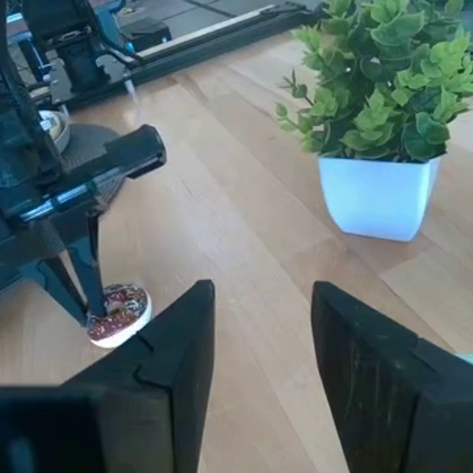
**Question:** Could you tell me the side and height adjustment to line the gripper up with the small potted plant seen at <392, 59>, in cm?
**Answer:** 7.1 cm right, 6.3 cm up

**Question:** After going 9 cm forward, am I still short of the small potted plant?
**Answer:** yes

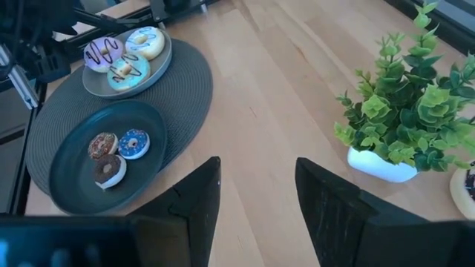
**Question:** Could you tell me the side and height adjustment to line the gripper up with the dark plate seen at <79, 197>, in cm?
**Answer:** 23.9 cm left, 15.4 cm down

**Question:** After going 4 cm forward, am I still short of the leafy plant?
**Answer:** yes

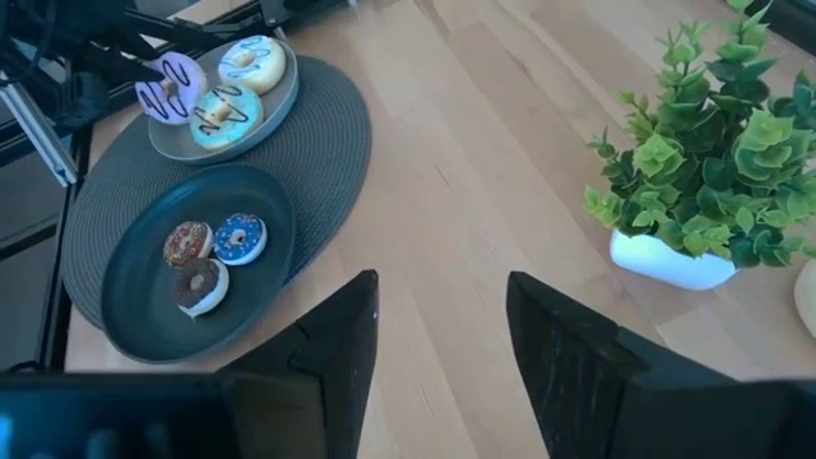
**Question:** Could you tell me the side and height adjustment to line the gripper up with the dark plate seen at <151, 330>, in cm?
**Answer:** 23.2 cm left, 15.1 cm down

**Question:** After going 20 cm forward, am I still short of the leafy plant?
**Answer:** no

